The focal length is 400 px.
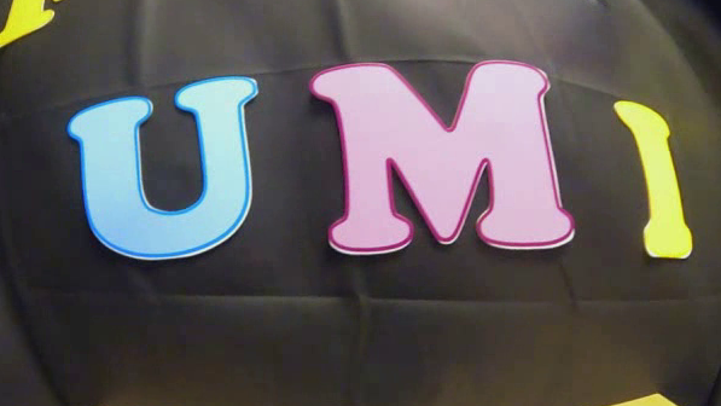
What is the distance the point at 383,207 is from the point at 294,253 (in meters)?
0.144

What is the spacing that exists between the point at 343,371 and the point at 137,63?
650mm

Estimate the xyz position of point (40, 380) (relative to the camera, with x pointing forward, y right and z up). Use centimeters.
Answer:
(47.9, -60.8, -37.6)

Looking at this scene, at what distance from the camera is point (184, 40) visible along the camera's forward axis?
554 mm

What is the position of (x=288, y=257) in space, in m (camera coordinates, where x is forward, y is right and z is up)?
(0.529, -0.101, -0.087)

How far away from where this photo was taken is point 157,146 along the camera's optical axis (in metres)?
0.526

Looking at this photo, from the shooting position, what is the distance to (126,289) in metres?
0.507

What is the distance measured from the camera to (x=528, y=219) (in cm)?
52.8

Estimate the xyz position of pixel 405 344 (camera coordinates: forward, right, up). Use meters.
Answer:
(0.526, 0.075, -0.224)

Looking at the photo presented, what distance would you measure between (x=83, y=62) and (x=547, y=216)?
797 millimetres

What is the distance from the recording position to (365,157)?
53.8cm

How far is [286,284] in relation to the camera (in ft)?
1.728

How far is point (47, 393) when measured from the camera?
48.3 cm

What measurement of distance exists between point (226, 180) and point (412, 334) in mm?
365

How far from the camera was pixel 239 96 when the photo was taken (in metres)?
0.547

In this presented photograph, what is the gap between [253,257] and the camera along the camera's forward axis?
52.6 centimetres

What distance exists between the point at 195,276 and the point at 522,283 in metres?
0.488

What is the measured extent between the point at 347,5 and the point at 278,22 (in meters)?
0.120
